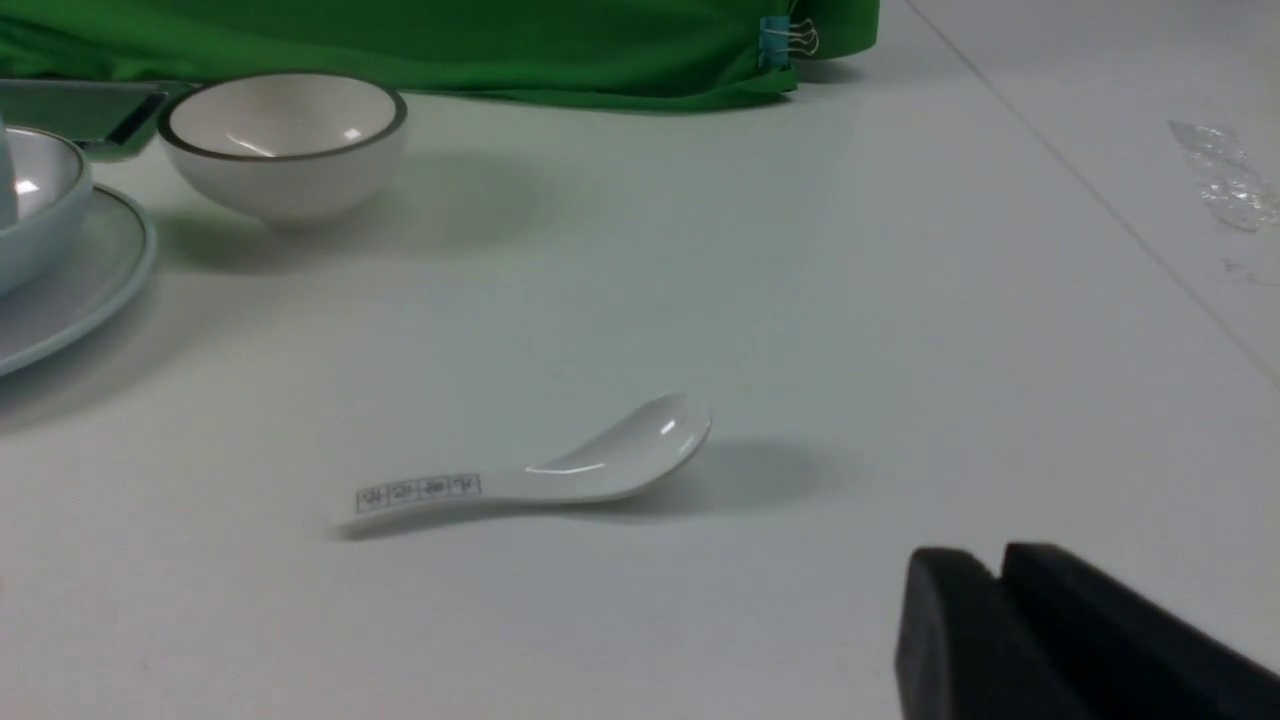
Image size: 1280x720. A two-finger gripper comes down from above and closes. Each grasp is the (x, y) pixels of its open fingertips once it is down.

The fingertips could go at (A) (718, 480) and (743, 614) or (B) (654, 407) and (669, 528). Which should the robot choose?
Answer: B

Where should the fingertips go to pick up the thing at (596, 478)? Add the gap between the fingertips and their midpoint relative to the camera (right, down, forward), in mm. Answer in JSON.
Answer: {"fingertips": [[596, 399], [649, 550]], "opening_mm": 81, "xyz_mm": [-14, 33, 329]}

